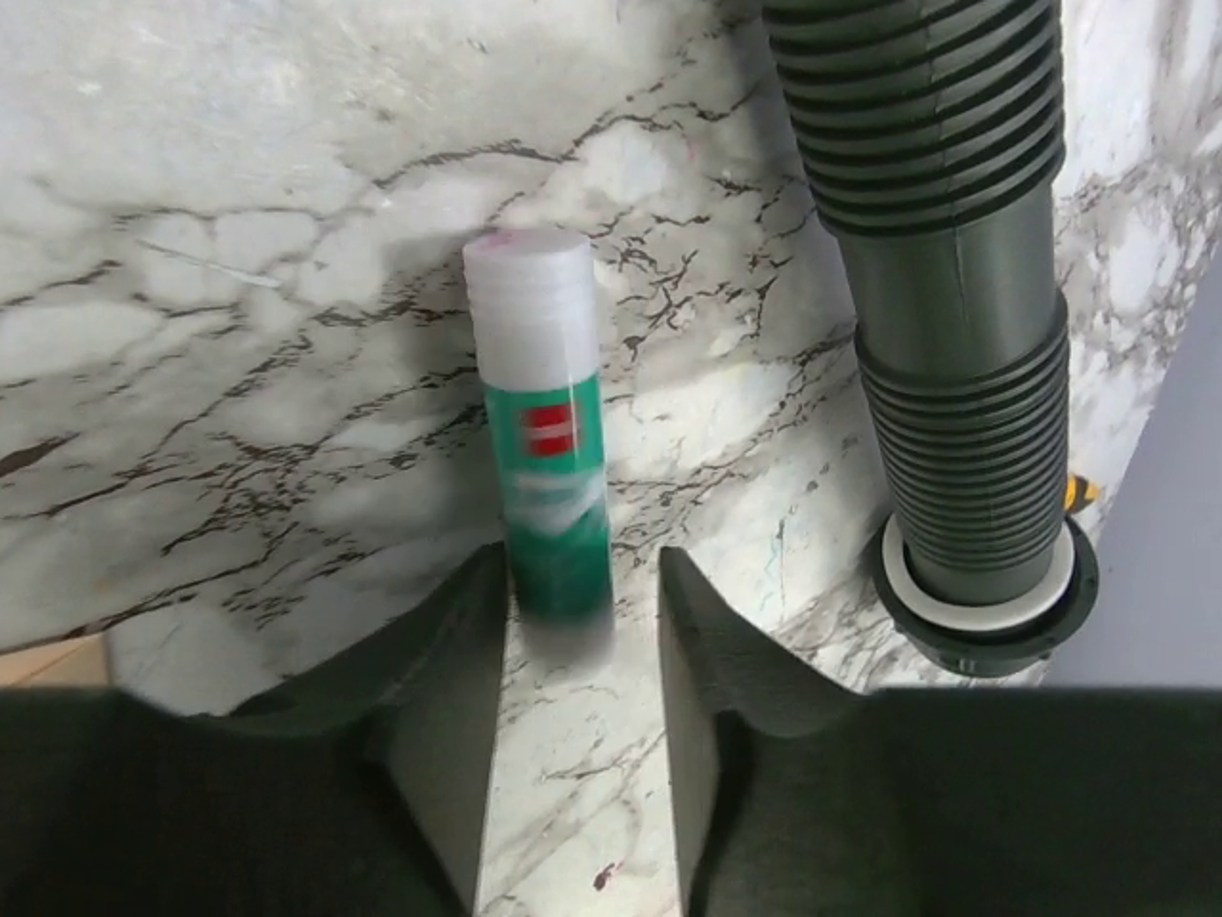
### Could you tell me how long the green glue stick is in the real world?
Somewhere around 0.073 m.

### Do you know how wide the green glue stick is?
I'd put it at 0.018 m.

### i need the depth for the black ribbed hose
Somewhere near 0.123 m.

